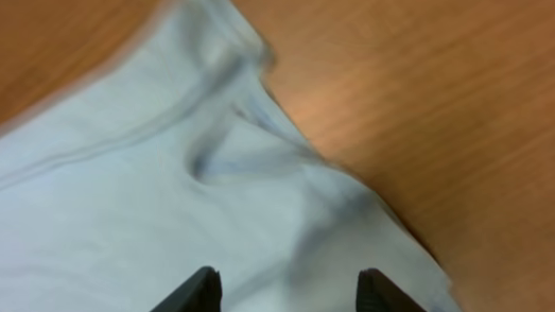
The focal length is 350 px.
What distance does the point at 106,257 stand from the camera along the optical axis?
22.1cm

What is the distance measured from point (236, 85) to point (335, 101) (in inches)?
2.30

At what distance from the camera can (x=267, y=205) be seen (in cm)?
20.0

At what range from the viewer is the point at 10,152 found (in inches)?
9.18

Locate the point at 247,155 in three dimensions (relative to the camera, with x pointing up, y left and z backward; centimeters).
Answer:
(0.0, 1.7, -20.2)

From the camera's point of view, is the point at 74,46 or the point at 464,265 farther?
the point at 74,46

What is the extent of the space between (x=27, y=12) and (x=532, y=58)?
0.989ft

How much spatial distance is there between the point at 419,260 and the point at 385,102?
0.088 metres

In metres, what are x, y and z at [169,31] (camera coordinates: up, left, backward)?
(0.075, 0.065, -0.209)

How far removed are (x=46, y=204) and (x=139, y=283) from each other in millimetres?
82

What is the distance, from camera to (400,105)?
0.605ft

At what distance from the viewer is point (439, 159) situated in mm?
181

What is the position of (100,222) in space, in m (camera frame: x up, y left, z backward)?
(-0.042, 0.113, -0.222)

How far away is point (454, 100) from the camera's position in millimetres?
179

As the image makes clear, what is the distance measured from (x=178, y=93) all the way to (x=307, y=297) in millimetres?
142

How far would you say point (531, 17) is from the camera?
171 mm

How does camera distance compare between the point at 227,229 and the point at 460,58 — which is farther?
the point at 227,229

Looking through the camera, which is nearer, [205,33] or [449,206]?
[449,206]

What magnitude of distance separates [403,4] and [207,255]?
18.1cm

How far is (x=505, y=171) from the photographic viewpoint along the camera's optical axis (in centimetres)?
17.5

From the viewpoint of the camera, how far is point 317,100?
193 millimetres
